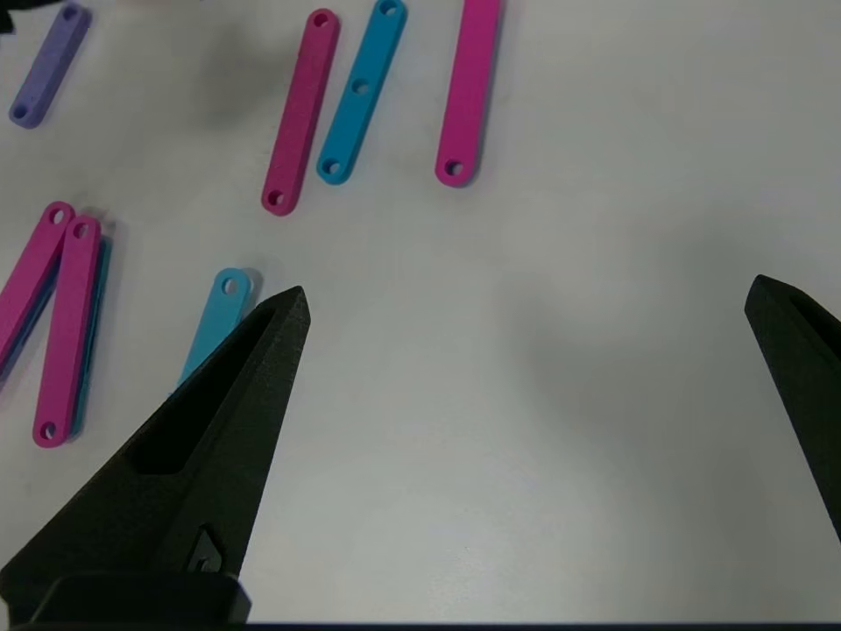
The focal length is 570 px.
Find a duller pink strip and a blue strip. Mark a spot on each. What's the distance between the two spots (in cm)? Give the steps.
Duller pink strip: at (57, 397), depth: about 30.3 cm
Blue strip: at (369, 67), depth: about 32.0 cm
Offset in the image plane: about 24.7 cm
Depth offset = 32.0 - 30.3 = 1.7 cm
Distance = sqrt(offset in the image plane^2 + depth offset^2) = sqrt(24.7^2 + 1.7^2) = 24.8 cm
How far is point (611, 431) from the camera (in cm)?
26.8
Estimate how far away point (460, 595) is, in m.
0.26
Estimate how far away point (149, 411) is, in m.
0.31
